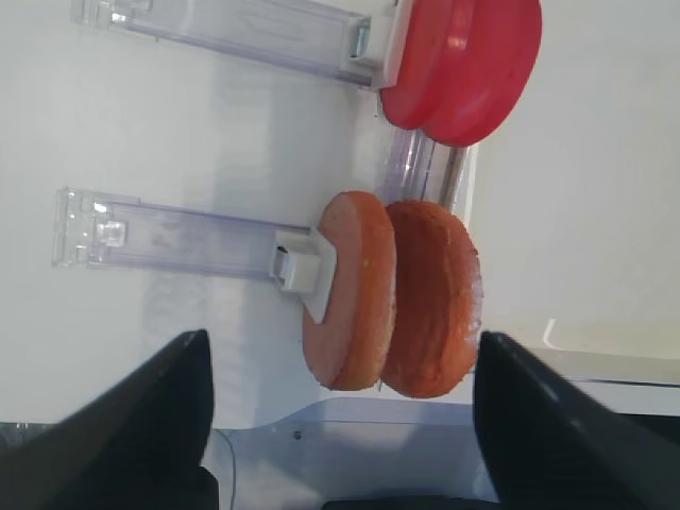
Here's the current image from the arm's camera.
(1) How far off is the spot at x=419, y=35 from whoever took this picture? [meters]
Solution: 0.230 m.
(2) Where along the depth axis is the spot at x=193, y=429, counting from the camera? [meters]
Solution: 0.107 m.
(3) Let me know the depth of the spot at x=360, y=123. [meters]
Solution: 0.288 m.
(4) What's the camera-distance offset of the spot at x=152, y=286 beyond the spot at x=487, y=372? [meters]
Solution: 0.168 m.
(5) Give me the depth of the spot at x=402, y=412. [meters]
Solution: 0.590 m.
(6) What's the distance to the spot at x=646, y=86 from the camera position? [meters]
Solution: 0.328 m.
